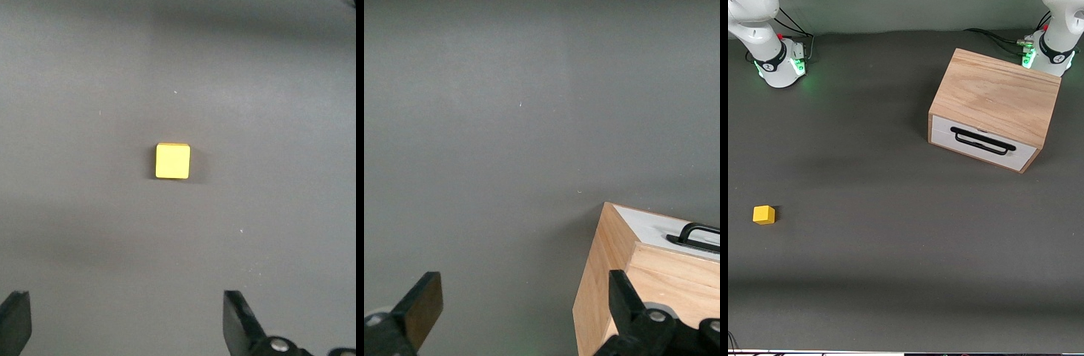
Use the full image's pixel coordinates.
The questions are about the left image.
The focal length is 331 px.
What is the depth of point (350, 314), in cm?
57.5
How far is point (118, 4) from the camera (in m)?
0.515
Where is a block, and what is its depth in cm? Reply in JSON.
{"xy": [173, 161], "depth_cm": 50.1}
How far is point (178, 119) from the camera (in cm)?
53.9
